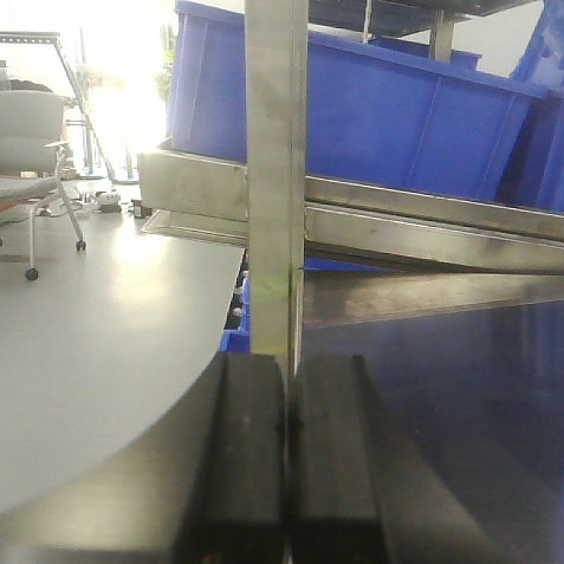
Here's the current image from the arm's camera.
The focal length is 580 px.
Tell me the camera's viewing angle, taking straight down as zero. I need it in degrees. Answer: approximately 70 degrees
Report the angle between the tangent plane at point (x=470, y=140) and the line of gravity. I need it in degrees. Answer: approximately 1 degree
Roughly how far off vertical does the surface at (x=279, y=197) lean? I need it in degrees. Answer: approximately 2 degrees
